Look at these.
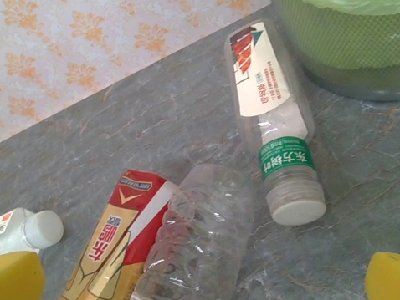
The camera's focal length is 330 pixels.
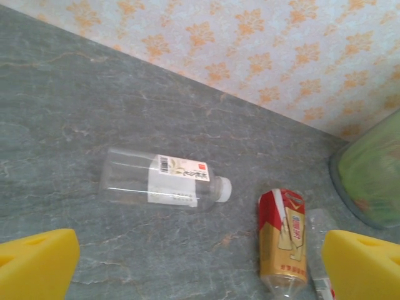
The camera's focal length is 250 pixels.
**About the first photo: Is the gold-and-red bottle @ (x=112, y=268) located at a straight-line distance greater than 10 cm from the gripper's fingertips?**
Yes

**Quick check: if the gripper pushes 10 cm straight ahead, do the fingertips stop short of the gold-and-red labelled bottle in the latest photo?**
Yes

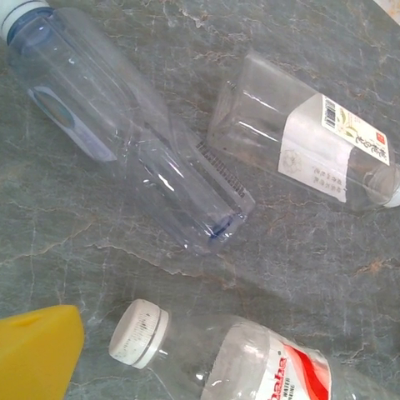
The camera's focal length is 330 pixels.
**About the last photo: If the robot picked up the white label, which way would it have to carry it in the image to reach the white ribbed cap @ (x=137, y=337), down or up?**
Down

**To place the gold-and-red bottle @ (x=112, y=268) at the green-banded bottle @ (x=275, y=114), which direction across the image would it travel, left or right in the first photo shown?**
Right

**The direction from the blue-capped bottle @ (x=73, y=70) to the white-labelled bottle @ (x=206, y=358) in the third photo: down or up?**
Down

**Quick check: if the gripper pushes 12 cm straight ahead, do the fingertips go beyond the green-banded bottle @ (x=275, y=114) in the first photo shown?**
No

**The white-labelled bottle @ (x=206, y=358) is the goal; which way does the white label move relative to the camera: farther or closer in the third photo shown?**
Closer

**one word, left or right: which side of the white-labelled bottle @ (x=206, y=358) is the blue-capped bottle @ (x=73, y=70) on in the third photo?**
Left

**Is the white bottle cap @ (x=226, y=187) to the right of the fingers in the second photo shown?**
Yes

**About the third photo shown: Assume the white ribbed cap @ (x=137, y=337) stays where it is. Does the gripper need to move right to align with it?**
No

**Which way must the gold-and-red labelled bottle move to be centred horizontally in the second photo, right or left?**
Left

